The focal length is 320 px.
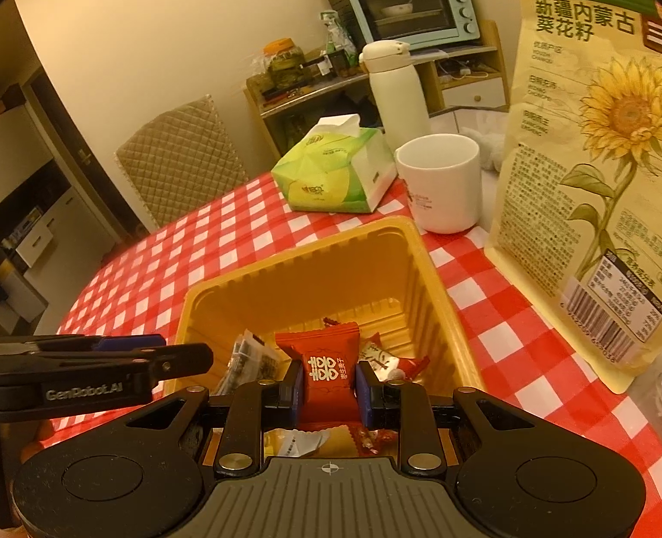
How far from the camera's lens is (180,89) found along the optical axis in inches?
41.48

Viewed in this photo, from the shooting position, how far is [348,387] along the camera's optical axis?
115 millimetres

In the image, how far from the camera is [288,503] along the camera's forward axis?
0.043 meters

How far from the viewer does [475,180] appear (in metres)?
0.276

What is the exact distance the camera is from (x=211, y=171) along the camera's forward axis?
1.119m

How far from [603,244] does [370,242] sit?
182mm

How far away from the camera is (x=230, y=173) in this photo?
1.142 meters

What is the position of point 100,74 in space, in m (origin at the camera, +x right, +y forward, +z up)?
(-0.955, 0.902, 0.836)

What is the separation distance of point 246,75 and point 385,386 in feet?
4.362

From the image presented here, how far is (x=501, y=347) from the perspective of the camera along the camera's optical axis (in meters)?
0.216

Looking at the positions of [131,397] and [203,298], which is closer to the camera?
[131,397]

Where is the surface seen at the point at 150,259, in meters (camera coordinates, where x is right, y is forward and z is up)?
(-0.345, 0.548, 0.023)

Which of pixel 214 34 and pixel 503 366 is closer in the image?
pixel 503 366

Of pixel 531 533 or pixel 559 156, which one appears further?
pixel 559 156

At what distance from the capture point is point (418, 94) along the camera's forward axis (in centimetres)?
38.3

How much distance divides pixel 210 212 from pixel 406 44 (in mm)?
452

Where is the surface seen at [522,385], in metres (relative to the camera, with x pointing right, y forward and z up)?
(0.137, 0.189, -0.081)

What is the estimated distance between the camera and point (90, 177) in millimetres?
2475

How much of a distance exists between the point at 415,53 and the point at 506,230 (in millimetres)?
981

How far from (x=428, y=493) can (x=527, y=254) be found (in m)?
0.239

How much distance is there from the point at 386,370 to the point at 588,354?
0.158 metres

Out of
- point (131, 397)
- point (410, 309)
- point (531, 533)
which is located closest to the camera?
point (531, 533)

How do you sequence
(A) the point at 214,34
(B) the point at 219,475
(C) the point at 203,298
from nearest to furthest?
(B) the point at 219,475, (C) the point at 203,298, (A) the point at 214,34
